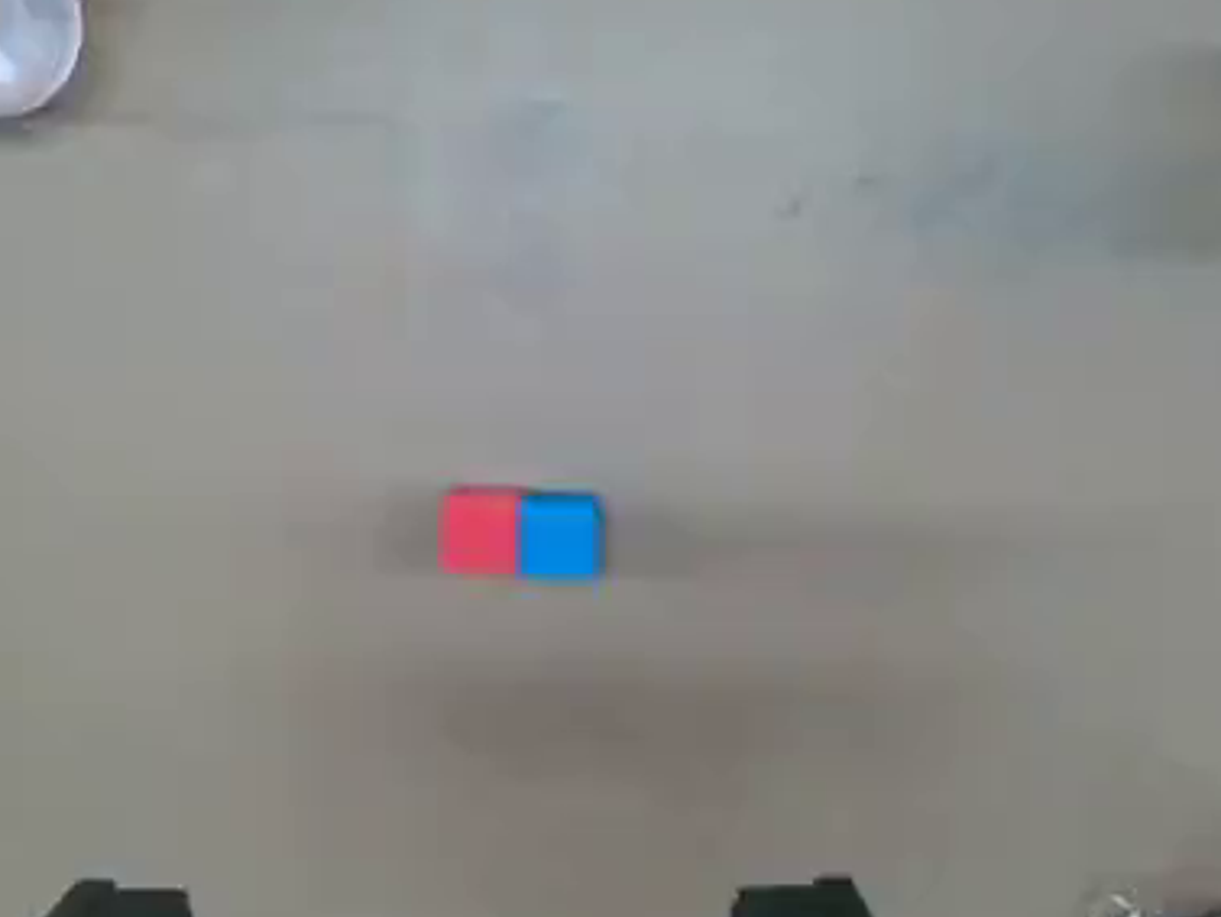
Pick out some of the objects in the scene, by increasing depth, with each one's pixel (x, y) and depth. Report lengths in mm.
- blue cube: [561, 539]; 568 mm
- red cube: [480, 526]; 570 mm

